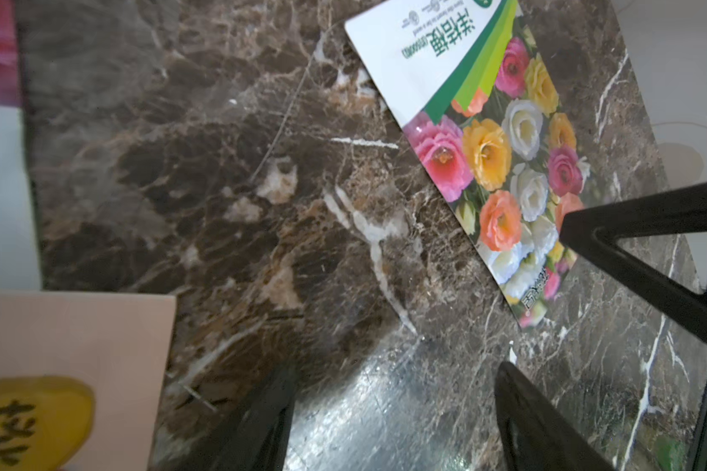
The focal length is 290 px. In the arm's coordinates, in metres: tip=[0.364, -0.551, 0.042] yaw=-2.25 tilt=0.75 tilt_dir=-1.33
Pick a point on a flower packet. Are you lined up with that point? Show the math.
Flower packet: at (444, 43)
Spot straight below the gripper: (363, 355)
Gap right in the picture: about 0.039 m
Gap up in the picture: about 0.136 m
Picture right, in the arm's axes = (cos(yaw), sin(yaw)) = (cos(-2.25), sin(-2.25)) = (-0.628, -0.778)
Picture up, in the arm's axes = (-sin(yaw), cos(yaw)) = (0.778, -0.628)
Move = gap right * picture right + gap up * picture up = 0.039 * (-0.628, -0.778) + 0.136 * (0.778, -0.628) = (0.081, -0.116) m
New position = tip + move = (0.364, -0.551) + (0.081, -0.116) = (0.445, -0.667) m
Length of the move = sqrt(0.081^2 + (-0.116)^2) = 0.141 m
Lined up (within 0.02 m)? 0.141 >= 0.02, so no
